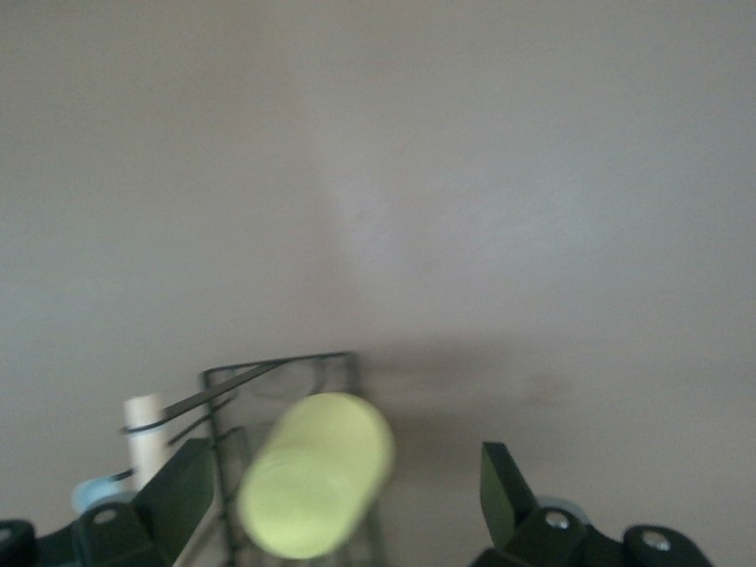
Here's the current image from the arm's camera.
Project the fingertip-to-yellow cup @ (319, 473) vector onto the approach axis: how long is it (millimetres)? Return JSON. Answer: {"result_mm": 40}
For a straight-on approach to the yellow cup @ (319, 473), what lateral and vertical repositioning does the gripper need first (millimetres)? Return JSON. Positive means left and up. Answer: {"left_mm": 17, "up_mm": -30}
